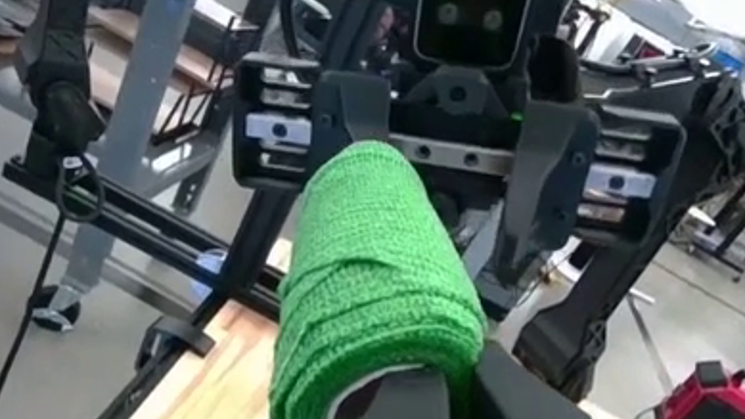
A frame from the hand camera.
Operator: The green fabric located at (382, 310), left or right of the fingertips, and how much?
Robot: left: 11 millimeters
